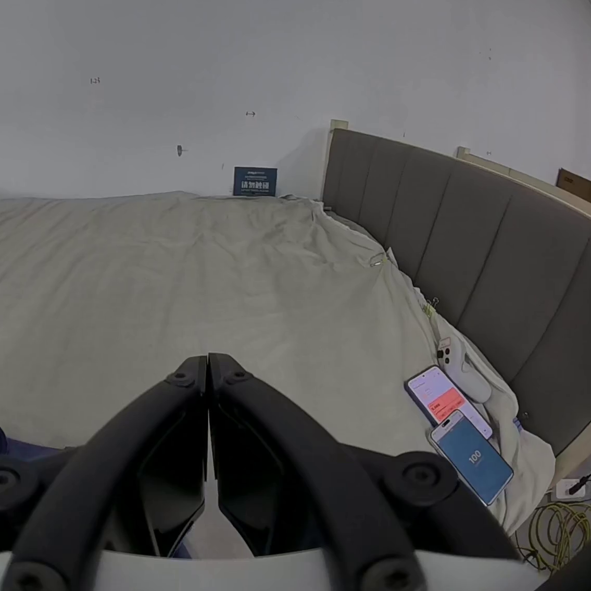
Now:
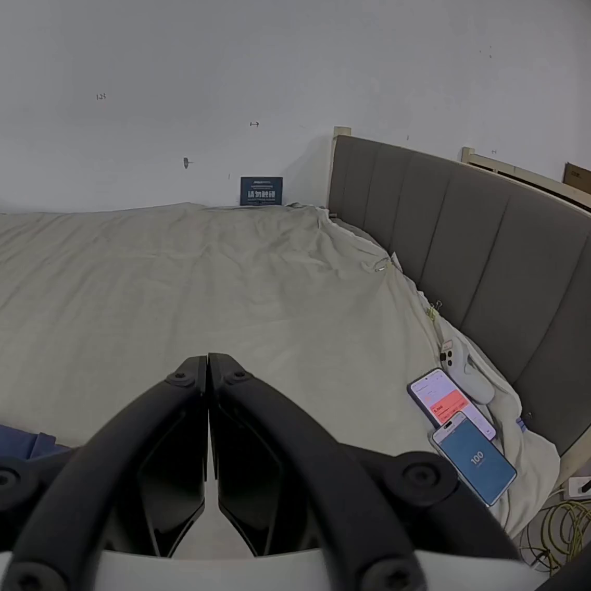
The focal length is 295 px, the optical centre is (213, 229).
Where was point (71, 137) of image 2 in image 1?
[63, 121]
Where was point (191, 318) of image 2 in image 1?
[183, 309]
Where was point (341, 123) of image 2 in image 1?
[338, 117]
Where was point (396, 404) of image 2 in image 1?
[393, 401]
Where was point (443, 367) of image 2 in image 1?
[440, 365]
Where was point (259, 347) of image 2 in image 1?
[254, 340]
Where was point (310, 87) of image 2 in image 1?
[308, 79]
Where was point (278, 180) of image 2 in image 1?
[273, 172]
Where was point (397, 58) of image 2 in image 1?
[396, 54]
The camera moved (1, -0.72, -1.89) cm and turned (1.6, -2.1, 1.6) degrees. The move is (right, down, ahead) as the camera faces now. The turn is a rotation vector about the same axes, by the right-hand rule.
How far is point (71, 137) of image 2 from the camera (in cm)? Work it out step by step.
Same point in image 1: (63, 121)
Lens distortion: too large to triangulate
Depth: about 110.6 cm
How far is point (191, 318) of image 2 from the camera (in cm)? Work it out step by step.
Same point in image 1: (183, 309)
Lens distortion: small
Corrected for the turn = (183, 309) rotated by (-1.6, 2.1, -1.6) degrees = (196, 318)
Parallax in x = 196 - 191 = 5 px, too small to triangulate
Depth: about 53.6 cm
